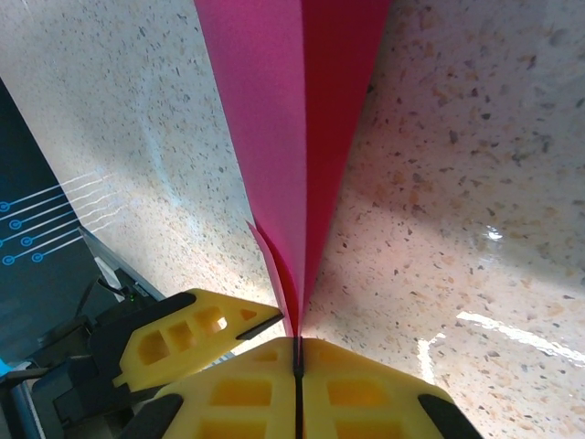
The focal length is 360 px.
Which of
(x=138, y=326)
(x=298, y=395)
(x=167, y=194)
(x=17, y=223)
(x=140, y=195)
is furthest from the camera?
(x=17, y=223)

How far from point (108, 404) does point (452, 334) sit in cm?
11.5

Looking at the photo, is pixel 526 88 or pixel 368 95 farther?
pixel 368 95

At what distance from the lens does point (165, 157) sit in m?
0.22

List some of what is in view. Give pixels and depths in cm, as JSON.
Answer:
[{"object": "layers", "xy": [292, 136], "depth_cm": 10.9}]

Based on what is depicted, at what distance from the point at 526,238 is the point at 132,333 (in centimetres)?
12.8

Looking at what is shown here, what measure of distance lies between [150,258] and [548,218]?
0.37 meters

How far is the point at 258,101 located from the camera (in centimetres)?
11.5

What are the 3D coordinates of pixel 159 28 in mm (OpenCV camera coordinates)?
(-59, -86, 156)

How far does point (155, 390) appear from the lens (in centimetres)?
12.8

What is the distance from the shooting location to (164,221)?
28.4 centimetres

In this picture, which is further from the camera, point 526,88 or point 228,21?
point 228,21

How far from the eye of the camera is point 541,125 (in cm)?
7.2

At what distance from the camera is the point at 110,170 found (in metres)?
0.33

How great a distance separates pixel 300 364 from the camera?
0.07 m

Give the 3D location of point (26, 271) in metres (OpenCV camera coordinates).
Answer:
(-0.506, 0.091, 0.671)

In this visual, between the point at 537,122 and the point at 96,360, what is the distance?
0.14 metres

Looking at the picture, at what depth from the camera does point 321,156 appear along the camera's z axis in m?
0.11
